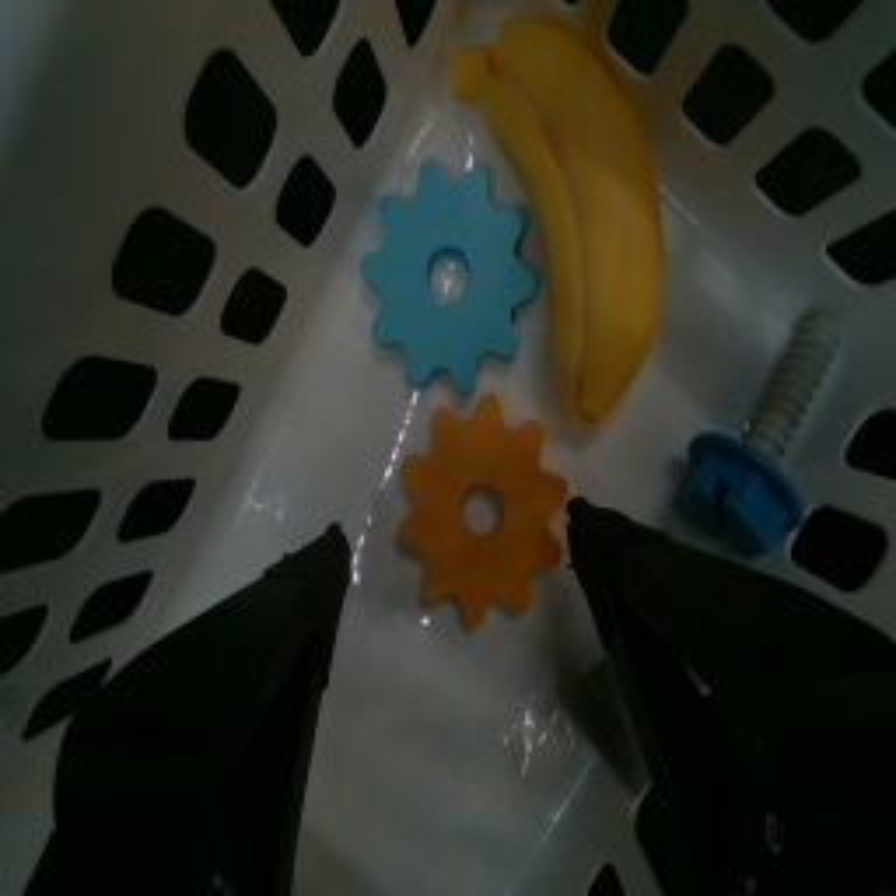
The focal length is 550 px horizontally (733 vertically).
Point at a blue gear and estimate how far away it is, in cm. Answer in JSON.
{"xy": [460, 222], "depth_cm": 16.5}
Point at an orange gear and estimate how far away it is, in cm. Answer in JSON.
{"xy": [481, 572], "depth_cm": 17.0}
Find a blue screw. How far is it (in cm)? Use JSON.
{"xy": [736, 491], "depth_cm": 14.4}
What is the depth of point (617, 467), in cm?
17.1
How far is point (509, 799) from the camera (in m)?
0.180
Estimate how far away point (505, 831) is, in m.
0.181
